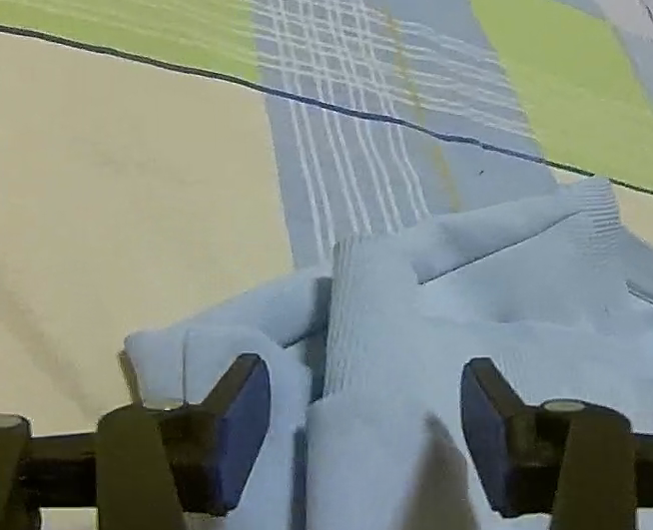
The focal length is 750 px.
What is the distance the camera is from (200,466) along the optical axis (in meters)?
0.096

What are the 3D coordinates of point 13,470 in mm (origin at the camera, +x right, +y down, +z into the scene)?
(-39, 26, 83)

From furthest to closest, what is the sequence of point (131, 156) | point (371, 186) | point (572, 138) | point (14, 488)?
1. point (572, 138)
2. point (371, 186)
3. point (131, 156)
4. point (14, 488)

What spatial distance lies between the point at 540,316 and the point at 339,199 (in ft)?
0.257

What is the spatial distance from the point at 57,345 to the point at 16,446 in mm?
88

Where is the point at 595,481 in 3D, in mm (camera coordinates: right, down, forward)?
(31, 26, 82)

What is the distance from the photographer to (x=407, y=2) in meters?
0.365

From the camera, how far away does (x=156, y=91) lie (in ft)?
0.802

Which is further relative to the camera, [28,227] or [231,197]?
[231,197]

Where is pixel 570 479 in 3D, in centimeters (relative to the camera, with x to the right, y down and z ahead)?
(2.9, 2.6, 8.2)

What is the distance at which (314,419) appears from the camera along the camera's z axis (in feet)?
0.560

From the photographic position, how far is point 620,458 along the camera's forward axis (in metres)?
0.087

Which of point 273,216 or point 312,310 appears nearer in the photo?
point 312,310

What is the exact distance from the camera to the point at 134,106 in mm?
236

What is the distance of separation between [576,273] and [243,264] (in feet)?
0.376

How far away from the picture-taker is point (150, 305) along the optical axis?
193mm

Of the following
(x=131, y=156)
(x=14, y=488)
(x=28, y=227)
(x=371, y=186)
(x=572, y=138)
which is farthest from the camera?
(x=572, y=138)

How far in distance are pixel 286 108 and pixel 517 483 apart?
198mm

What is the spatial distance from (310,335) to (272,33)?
156 mm

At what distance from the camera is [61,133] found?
0.213 m

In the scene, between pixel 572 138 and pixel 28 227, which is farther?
pixel 572 138

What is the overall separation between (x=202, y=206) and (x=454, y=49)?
19.3 cm

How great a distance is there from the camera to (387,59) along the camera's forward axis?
1.070ft
